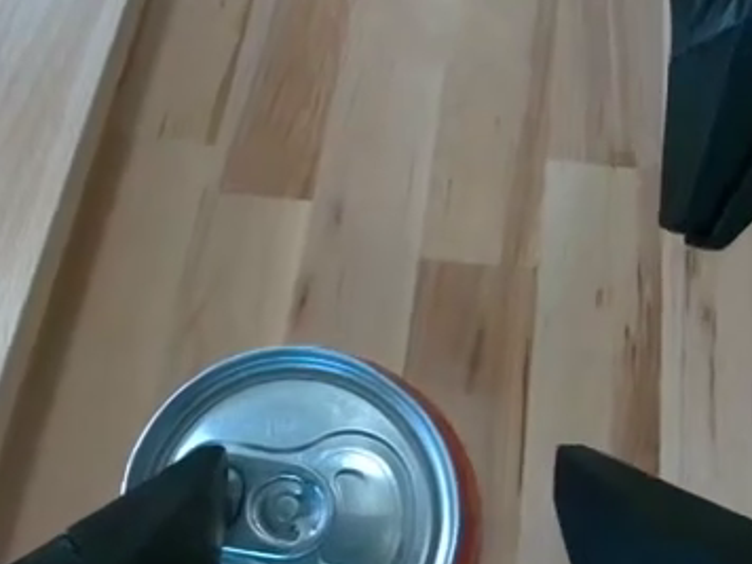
Distance from the end of the fingers to the can at <351, 552>, please.

0.5 inches

